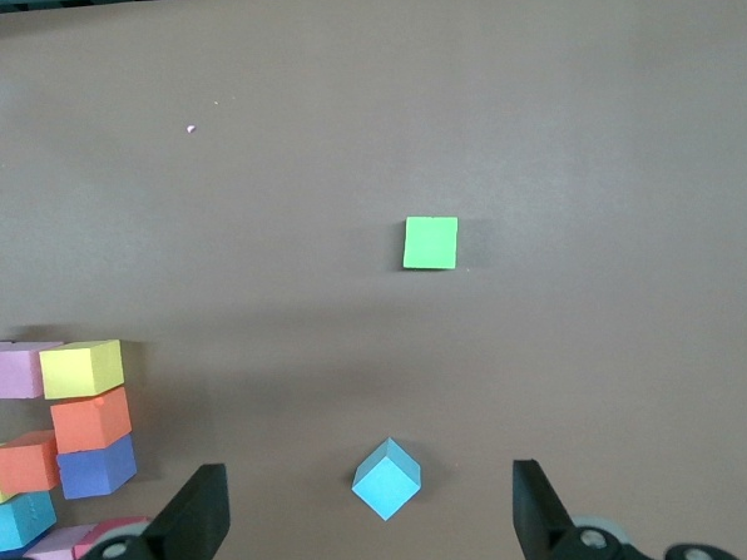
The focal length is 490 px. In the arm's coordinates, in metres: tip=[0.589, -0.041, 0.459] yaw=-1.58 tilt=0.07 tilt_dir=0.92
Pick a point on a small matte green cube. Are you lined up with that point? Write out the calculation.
Small matte green cube: pixel (430, 246)
Where the gripper would land: (411, 310)
Offset right in the image ≈ 0.023 m
Offset up in the image ≈ 0.081 m
Image right, in the arm's axes = (cos(yaw), sin(yaw)) = (cos(-1.58), sin(-1.58)) = (-0.009, -1.000)
Image up, in the arm's axes = (-sin(yaw), cos(yaw)) = (1.000, -0.009)
Move = offset right × image right + offset up × image up = 0.023 × (-0.009, -1.000) + 0.081 × (1.000, -0.009) = (0.081, -0.024) m
New position = tip + move = (0.589, -0.041) + (0.081, -0.024) = (0.670, -0.065) m
Length of the move = √(0.081² + (-0.024)²) = 0.084 m
Lined up (within 0.02 m)? 0.084 ≥ 0.02, so no
